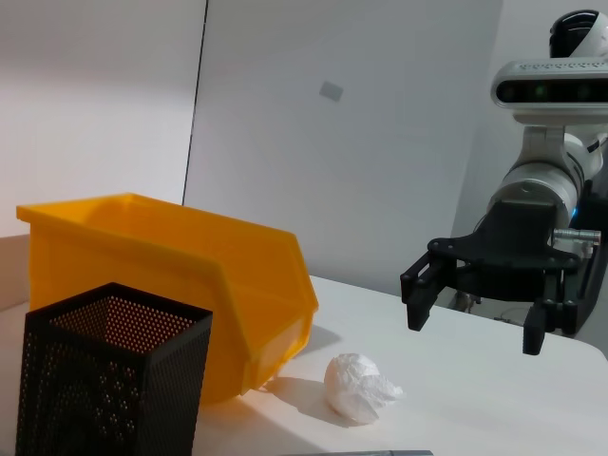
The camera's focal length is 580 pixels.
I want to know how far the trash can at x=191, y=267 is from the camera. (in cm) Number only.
40.4
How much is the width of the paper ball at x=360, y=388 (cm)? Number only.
5.2
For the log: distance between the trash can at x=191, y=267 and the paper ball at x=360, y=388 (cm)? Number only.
16.0
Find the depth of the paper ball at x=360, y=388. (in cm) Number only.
44.5
